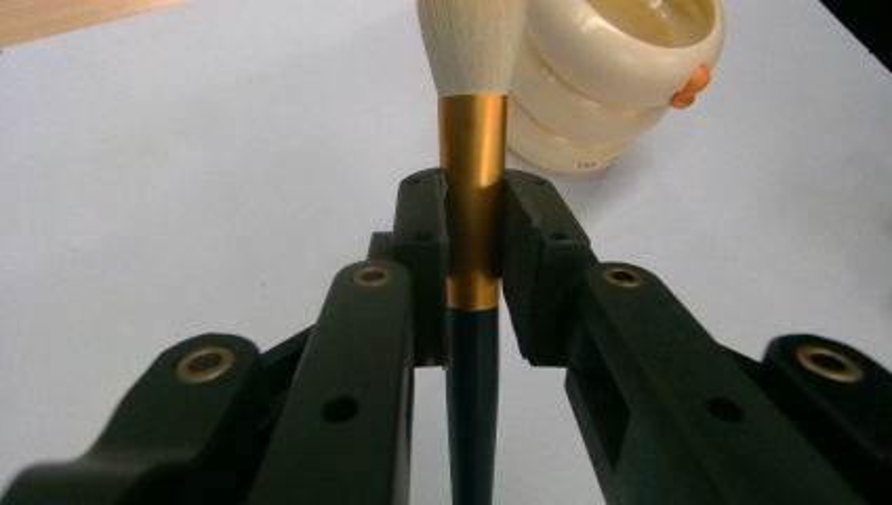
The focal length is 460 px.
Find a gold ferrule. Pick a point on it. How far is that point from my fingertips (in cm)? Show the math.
Where the fingertips would meet: pixel (466, 232), depth ≈ 10.8 cm
Gold ferrule: pixel (472, 112), depth ≈ 9.6 cm
Ahead = object depth - fingertip depth = 9.6 - 10.8 = -1.2 cm
Right of the fingertips ≈ 0.1 cm
Down from the fingertips ≈ -2.5 cm
Distance = √(ahead² + right² + down²) = √((-1.2)² + 0.1² + (-2.5)²) = 2.8 cm
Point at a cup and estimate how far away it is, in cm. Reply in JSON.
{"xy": [617, 57], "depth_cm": 19.8}
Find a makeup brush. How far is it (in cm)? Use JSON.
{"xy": [472, 28], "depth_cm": 9.1}
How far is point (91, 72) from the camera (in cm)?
24.1
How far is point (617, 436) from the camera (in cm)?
7.1
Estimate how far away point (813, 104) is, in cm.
37.0
